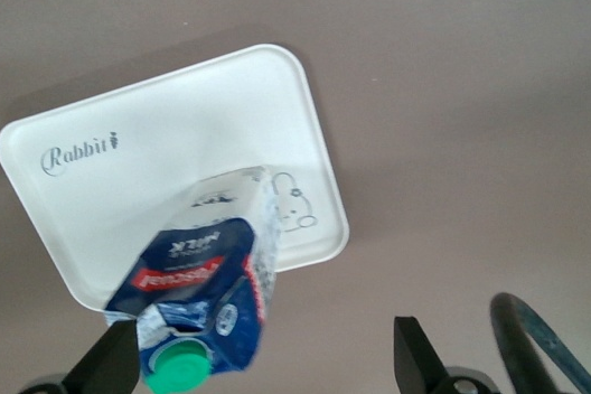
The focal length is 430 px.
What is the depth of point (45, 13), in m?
0.378
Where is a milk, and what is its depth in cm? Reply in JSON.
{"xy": [208, 283], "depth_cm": 25.0}
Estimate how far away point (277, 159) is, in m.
0.411
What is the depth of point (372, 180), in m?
0.419
